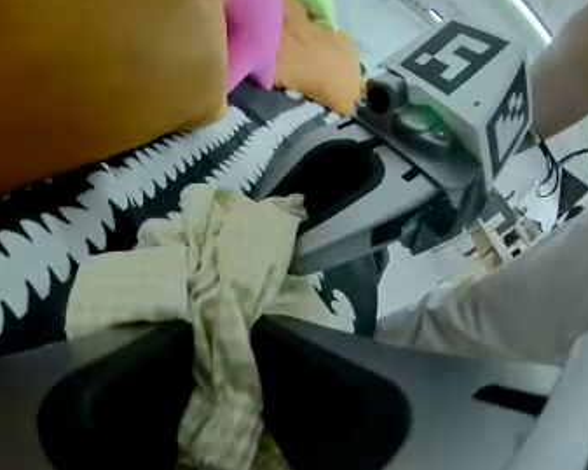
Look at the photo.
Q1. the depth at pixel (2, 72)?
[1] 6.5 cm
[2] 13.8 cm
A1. [1] 6.5 cm

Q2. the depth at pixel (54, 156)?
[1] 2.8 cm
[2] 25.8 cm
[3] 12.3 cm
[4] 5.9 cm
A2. [3] 12.3 cm

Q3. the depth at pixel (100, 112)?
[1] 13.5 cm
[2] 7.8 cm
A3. [1] 13.5 cm

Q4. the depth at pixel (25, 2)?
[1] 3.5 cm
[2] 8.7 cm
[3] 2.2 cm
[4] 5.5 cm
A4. [4] 5.5 cm

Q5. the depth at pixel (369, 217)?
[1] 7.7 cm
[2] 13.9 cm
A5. [2] 13.9 cm

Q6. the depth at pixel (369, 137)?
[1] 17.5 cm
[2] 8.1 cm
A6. [1] 17.5 cm

